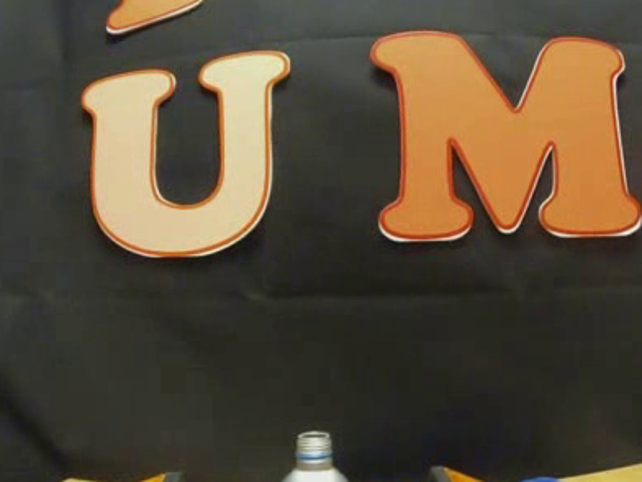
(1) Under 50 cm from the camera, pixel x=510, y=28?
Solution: no
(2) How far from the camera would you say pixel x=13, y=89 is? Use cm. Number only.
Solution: 73.9
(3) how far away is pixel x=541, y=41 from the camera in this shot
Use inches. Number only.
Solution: 27.1
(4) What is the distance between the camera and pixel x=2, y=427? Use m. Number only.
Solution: 0.661
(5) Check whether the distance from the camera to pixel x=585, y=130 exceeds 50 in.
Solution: no
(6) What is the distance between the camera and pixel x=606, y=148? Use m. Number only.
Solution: 0.649
